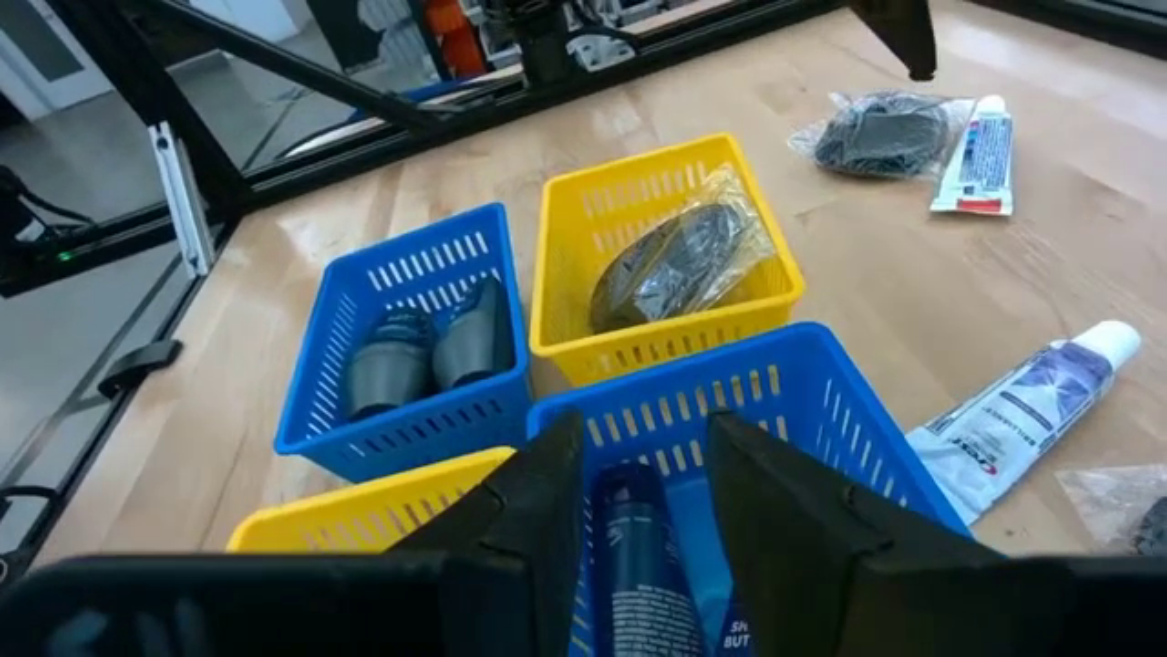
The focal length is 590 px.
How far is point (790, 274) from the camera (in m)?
0.232
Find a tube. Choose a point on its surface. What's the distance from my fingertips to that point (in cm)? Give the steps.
Where the fingertips would meet: pixel (642, 433), depth ~ 10.9 cm
Tube: pixel (628, 546), depth ~ 19.6 cm
Forward = object depth - fingertip depth = 19.6 - 10.9 = 8.7 cm
Right of the fingertips ~ 0.4 cm
Down from the fingertips ~ 5.2 cm
Total distance = sqrt(forward**2 + right**2 + down**2) = sqrt(8.7**2 + 0.4**2 + 5.2**2) = 10.1 cm
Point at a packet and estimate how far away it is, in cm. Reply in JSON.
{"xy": [684, 256], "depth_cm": 28.5}
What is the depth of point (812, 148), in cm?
40.5
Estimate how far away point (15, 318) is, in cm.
275.0
